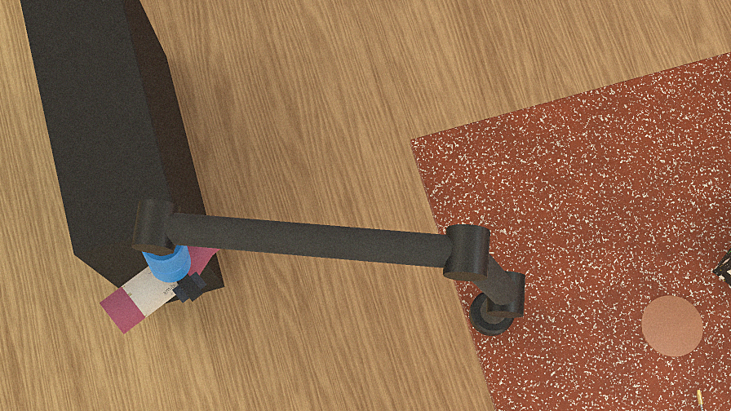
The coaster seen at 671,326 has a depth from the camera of 158cm.
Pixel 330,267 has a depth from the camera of 244cm.
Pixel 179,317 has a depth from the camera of 241cm.
